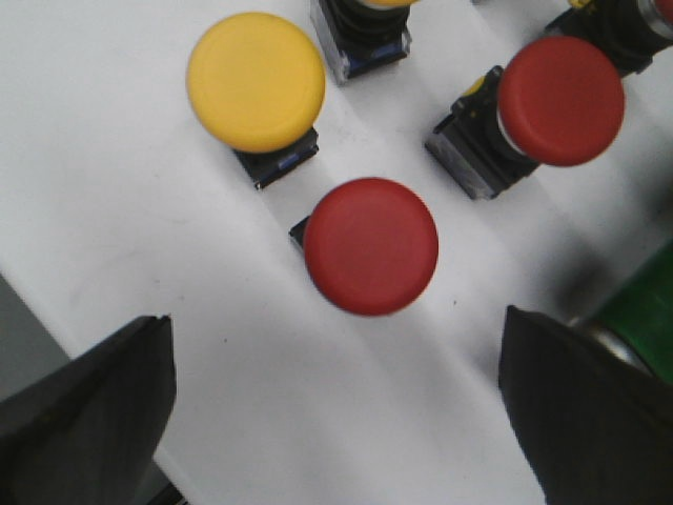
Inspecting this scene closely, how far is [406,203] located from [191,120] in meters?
0.11

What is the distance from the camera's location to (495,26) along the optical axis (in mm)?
232

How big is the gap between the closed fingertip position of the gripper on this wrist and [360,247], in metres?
0.04

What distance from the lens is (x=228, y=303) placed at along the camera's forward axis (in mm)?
213

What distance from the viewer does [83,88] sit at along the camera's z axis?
0.695ft

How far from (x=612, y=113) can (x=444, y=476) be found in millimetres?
155

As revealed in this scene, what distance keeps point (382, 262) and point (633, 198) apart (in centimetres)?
15.3

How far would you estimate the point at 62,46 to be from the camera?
212 mm

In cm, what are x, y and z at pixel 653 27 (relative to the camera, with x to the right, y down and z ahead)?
(10.5, -6.7, 17.3)

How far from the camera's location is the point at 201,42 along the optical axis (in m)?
0.14

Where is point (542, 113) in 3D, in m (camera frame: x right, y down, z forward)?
(0.060, -0.034, 0.152)

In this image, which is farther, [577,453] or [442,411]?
[442,411]

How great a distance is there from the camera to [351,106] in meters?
0.22

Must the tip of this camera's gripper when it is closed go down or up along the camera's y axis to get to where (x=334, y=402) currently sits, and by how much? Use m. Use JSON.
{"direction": "down", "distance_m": 0.038}

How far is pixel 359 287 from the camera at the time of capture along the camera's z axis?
14.3cm

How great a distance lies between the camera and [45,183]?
20.8cm

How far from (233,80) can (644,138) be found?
193 millimetres

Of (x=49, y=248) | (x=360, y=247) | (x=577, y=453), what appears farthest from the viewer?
(x=49, y=248)

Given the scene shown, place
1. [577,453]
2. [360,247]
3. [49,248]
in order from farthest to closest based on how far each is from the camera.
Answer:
1. [49,248]
2. [360,247]
3. [577,453]

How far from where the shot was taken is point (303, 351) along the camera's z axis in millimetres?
215

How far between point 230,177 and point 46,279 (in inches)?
3.22

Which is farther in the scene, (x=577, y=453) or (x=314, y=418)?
(x=314, y=418)

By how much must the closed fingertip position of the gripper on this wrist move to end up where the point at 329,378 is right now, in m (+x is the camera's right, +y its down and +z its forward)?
(-0.003, 0.028, 0.099)

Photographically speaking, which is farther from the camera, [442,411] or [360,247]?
[442,411]

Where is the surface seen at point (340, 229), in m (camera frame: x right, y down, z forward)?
(0.001, 0.000, 0.143)

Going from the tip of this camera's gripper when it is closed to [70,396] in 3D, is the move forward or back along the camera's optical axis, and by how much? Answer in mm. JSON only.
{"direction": "back", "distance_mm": 37}

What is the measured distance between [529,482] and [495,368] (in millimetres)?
49
